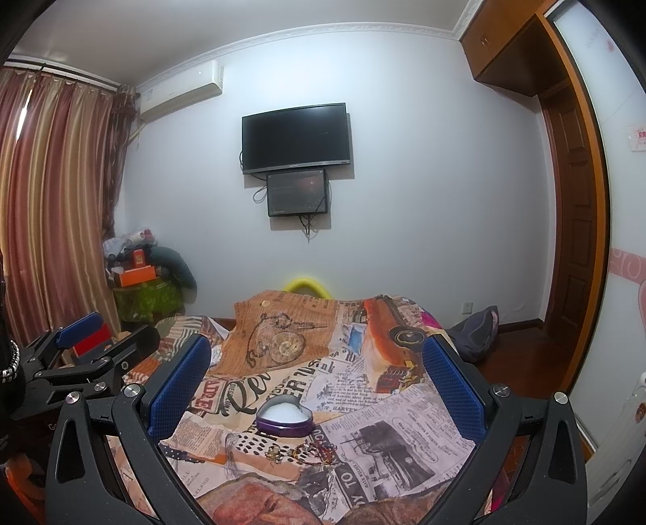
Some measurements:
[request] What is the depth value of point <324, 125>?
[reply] 1.451 meters
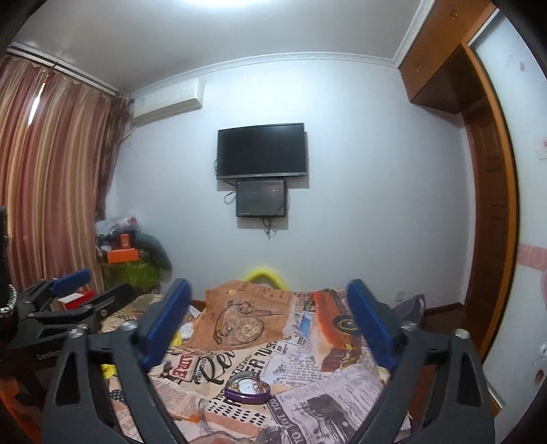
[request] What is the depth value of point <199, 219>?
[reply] 1.812 meters
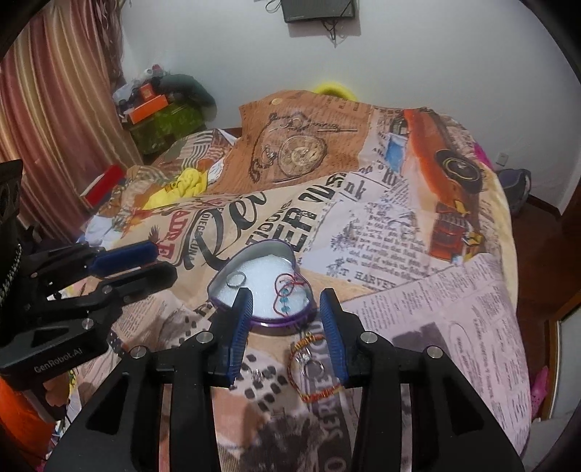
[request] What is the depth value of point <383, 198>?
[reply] 0.355 meters
